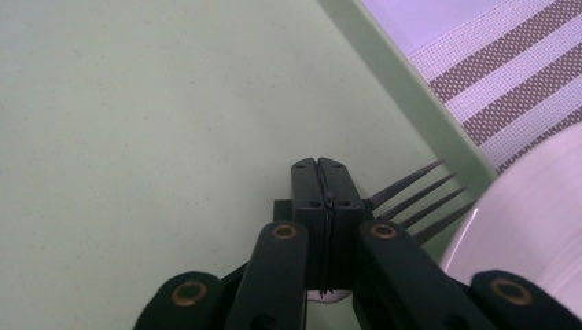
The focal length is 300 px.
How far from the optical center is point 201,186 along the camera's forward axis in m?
0.115

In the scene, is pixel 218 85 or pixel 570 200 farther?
pixel 218 85

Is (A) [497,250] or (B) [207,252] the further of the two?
(B) [207,252]

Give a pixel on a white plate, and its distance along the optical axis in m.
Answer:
(531, 213), 0.088 m

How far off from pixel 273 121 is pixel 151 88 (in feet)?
0.174

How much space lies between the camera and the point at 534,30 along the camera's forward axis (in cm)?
14.1

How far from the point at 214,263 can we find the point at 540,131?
5.74 inches

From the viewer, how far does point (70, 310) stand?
0.102 metres

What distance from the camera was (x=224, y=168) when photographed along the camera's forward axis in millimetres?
117

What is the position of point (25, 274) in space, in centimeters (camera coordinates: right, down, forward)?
(-9.3, 3.8, 10.4)

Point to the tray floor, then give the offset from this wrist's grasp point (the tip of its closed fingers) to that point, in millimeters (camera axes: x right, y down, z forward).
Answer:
[137,138], offset (-70, -17, 6)

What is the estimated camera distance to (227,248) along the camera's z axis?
0.361 feet

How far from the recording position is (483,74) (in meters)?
0.134

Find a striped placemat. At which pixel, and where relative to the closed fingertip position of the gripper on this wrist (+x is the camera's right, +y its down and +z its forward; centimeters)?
(494, 88), offset (8.3, -4.1, 2.0)

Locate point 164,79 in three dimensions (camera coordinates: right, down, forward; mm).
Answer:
(-53, -36, 126)

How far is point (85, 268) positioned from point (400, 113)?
134mm

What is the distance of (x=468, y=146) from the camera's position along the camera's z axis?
4.39 inches

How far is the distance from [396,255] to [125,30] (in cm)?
14.0

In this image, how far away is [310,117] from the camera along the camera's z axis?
0.408ft

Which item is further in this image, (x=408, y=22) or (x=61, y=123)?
(x=408, y=22)
